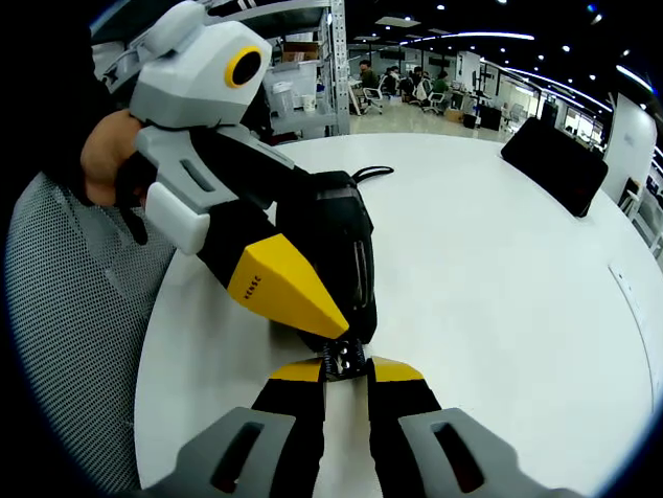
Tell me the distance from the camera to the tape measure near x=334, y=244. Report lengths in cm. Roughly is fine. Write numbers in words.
nine centimetres
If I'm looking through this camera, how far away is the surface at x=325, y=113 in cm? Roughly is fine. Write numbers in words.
eighty-four centimetres
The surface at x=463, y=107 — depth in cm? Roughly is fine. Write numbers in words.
three hundred forty-one centimetres
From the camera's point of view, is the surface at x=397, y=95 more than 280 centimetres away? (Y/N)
Y
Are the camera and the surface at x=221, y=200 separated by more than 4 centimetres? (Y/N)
Y
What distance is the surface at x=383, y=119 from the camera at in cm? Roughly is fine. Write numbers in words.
three hundred forty-six centimetres
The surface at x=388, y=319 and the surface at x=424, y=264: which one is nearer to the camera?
the surface at x=388, y=319
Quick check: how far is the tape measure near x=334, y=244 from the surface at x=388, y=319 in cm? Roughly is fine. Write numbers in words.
eight centimetres
